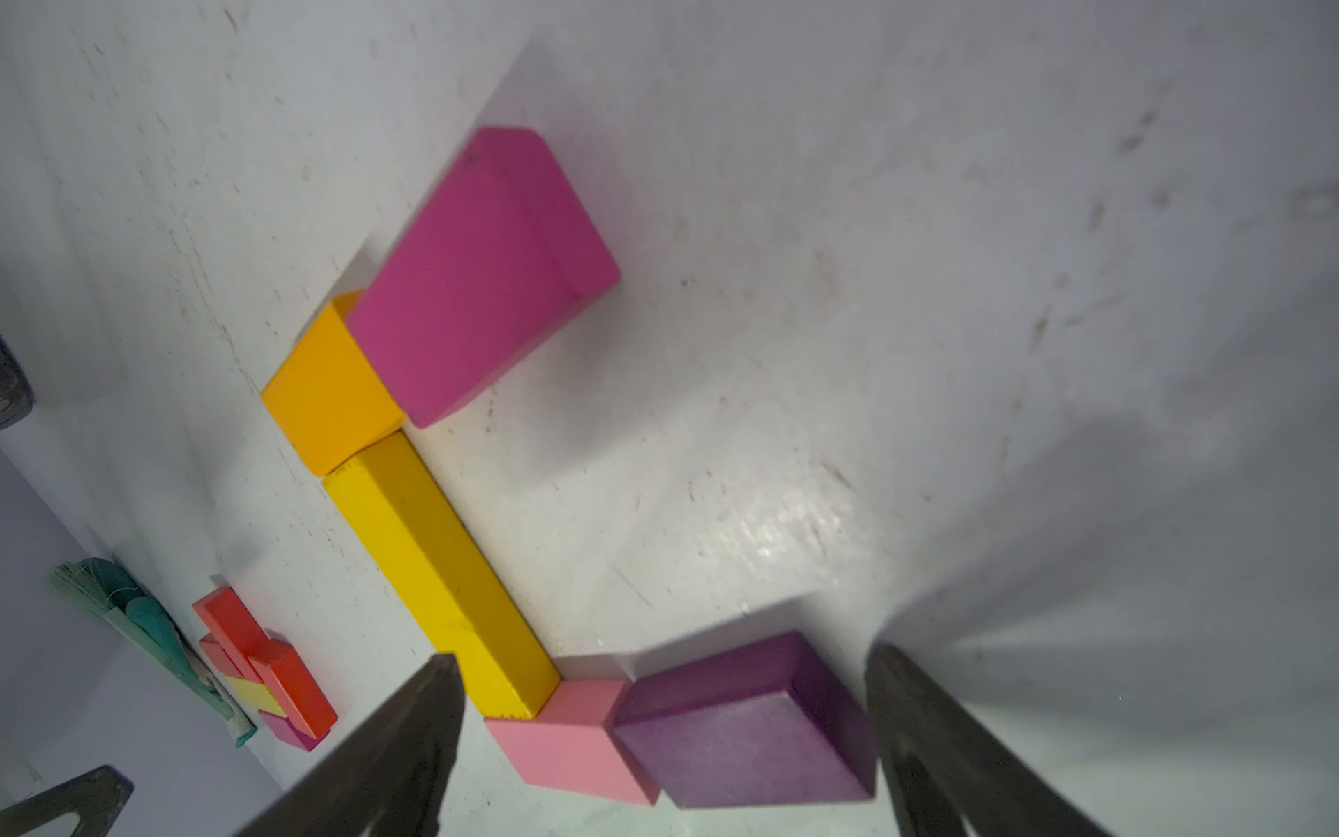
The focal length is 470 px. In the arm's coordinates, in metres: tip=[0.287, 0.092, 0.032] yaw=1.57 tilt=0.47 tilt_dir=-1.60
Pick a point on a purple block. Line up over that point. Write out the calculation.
Purple block: pixel (741, 727)
Where the gripper would land: (704, 601)
Error right in the picture ≈ 0.015 m
Error up in the picture ≈ -0.015 m
Picture right, in the arm's axes = (cos(yaw), sin(yaw)) = (cos(1.57), sin(1.57)) = (0.001, 1.000)
Picture up, in the arm's axes = (-sin(yaw), cos(yaw)) = (-1.000, 0.001)
Move = error right · picture right + error up · picture up = 0.015 · (0.001, 1.000) + (-0.015) · (-1.000, 0.001) = (0.015, 0.015) m
Target = tip + move = (0.287, 0.092) + (0.015, 0.015) = (0.302, 0.107) m
Length of the move = √(0.015² + 0.015²) = 0.021 m
Lined up before moving (within 0.02 m)? 0.021 ≥ 0.02, so no
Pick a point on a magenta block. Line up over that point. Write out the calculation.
Magenta block: pixel (499, 263)
Where the gripper would land: (704, 601)
Error right in the picture ≈ -0.033 m
Error up in the picture ≈ 0.073 m
Picture right, in the arm's axes = (cos(yaw), sin(yaw)) = (cos(1.57), sin(1.57)) = (0.001, 1.000)
Picture up, in the arm's axes = (-sin(yaw), cos(yaw)) = (-1.000, 0.001)
Move = error right · picture right + error up · picture up = -0.033 · (0.001, 1.000) + 0.073 · (-1.000, 0.001) = (-0.073, -0.033) m
Target = tip + move = (0.287, 0.092) + (-0.073, -0.033) = (0.214, 0.059) m
Length of the move = √((-0.073)² + (-0.033)²) = 0.080 m
Lined up before moving (within 0.02 m)? 0.080 ≥ 0.02, so no
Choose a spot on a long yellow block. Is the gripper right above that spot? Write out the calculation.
Long yellow block: pixel (383, 489)
Where the gripper would land: (704, 601)
Error right in the picture ≈ -0.089 m
Error up in the picture ≈ 0.011 m
Picture right, in the arm's axes = (cos(yaw), sin(yaw)) = (cos(1.57), sin(1.57)) = (0.001, 1.000)
Picture up, in the arm's axes = (-sin(yaw), cos(yaw)) = (-1.000, 0.001)
Move = error right · picture right + error up · picture up = -0.089 · (0.001, 1.000) + 0.011 · (-1.000, 0.001) = (-0.011, -0.089) m
Target = tip + move = (0.287, 0.092) + (-0.011, -0.089) = (0.276, 0.003) m
Length of the move = √((-0.011)² + (-0.089)²) = 0.090 m
Lined up (within 0.02 m)? 0.090 ≥ 0.02, so no
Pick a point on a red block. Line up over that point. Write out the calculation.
Red block: pixel (276, 660)
Where the gripper would land: (704, 601)
Error right in the picture ≈ -0.264 m
Error up in the picture ≈ -0.164 m
Picture right, in the arm's axes = (cos(yaw), sin(yaw)) = (cos(1.57), sin(1.57)) = (0.001, 1.000)
Picture up, in the arm's axes = (-sin(yaw), cos(yaw)) = (-1.000, 0.001)
Move = error right · picture right + error up · picture up = -0.264 · (0.001, 1.000) + (-0.164) · (-1.000, 0.001) = (0.164, -0.264) m
Target = tip + move = (0.287, 0.092) + (0.164, -0.264) = (0.451, -0.172) m
Length of the move = √(0.164² + (-0.264)²) = 0.311 m
Lined up before moving (within 0.02 m)? 0.311 ≥ 0.02, so no
